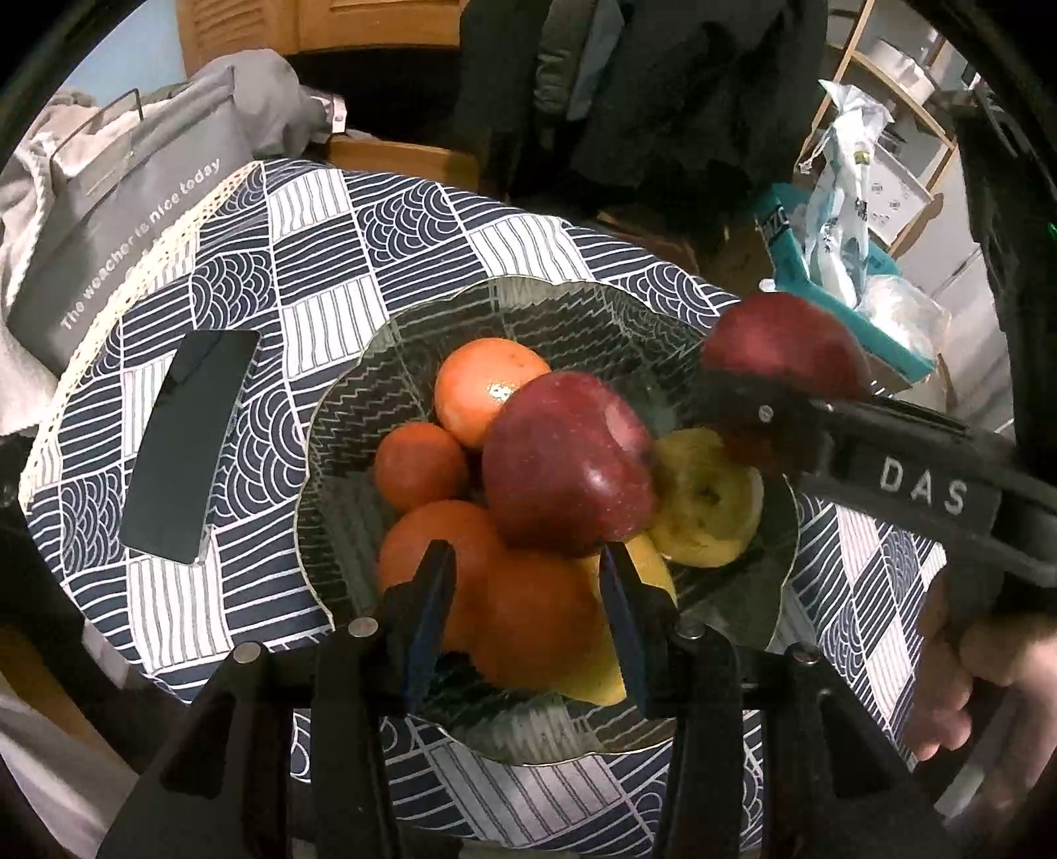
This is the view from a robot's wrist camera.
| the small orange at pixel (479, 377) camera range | 19 cm |
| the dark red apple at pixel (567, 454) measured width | 6 cm |
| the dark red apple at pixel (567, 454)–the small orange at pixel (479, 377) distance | 8 cm |
